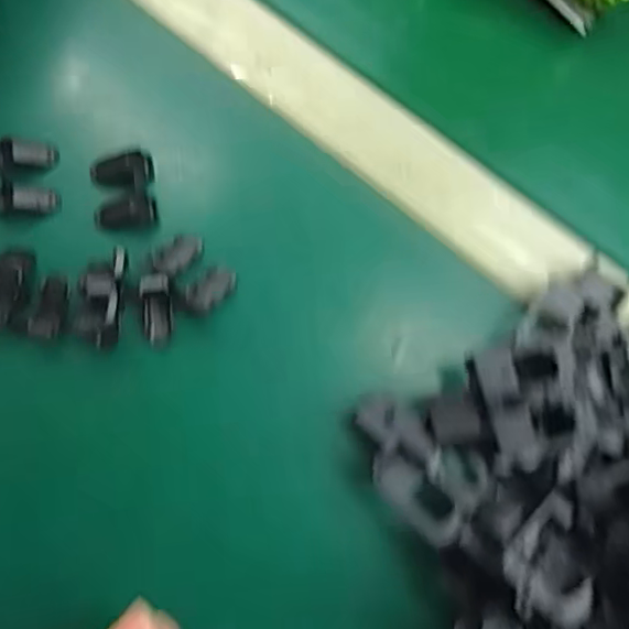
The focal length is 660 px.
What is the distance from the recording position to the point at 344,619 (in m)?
0.292

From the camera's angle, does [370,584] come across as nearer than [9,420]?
Yes

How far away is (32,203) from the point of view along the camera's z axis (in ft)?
0.963

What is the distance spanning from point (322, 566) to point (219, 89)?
231mm

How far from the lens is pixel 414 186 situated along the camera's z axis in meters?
0.332

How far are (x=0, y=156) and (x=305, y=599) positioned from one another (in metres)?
0.245

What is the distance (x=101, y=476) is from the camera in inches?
13.20

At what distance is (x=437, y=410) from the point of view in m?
0.283

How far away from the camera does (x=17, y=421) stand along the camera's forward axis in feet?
1.078

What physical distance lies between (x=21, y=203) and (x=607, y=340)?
10.43 inches

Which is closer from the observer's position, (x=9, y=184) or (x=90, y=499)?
(x=9, y=184)

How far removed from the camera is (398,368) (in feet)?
1.158

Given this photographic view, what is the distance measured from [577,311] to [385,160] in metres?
0.112

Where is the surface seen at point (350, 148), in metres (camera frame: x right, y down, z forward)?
(0.017, -0.084, 0.327)

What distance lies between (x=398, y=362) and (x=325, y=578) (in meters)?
0.111

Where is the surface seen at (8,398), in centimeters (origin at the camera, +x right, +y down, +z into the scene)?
(-15.8, 4.3, 32.9)

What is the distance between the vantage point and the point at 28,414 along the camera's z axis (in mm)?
331

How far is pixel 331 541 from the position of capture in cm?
30.8

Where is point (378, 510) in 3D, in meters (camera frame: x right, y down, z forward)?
(0.026, 0.083, 0.296)

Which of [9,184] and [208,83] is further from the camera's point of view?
[208,83]
